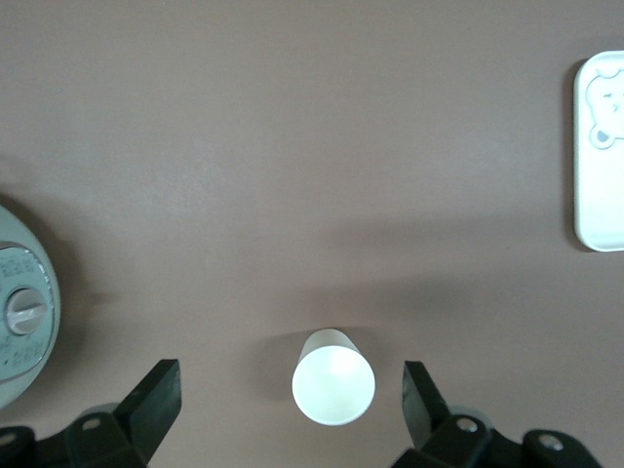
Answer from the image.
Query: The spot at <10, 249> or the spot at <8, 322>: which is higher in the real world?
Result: spot at <8, 322>
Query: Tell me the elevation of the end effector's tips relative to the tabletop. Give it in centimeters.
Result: 26.0
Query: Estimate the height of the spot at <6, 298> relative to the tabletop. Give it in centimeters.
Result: 9.7
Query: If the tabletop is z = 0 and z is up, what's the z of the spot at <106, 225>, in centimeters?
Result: 0.0
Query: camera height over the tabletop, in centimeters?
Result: 41.9
